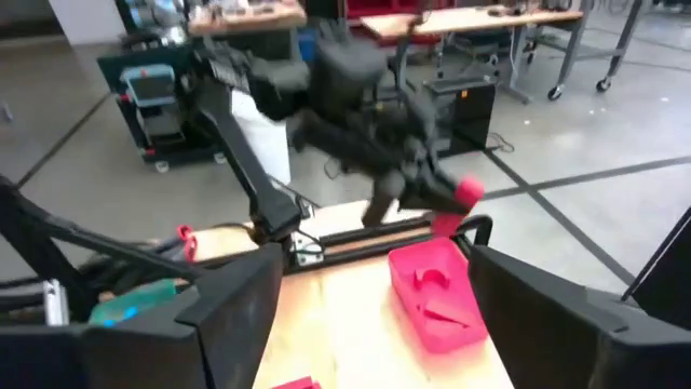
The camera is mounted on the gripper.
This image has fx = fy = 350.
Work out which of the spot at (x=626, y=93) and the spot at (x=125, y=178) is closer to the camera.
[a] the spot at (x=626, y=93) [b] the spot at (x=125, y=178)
[b]
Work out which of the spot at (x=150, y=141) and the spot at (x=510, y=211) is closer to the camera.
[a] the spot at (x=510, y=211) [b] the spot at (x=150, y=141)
[a]
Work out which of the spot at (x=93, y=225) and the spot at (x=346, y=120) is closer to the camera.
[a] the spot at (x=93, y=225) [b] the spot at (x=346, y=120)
[b]
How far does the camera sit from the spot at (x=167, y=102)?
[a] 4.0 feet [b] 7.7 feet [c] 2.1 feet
[b]
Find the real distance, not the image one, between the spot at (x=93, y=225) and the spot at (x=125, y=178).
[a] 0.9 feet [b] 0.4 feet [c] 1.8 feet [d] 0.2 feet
[c]
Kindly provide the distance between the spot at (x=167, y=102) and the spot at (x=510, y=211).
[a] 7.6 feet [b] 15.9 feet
[a]
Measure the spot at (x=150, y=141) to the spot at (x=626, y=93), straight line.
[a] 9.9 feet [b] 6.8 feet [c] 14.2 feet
[c]
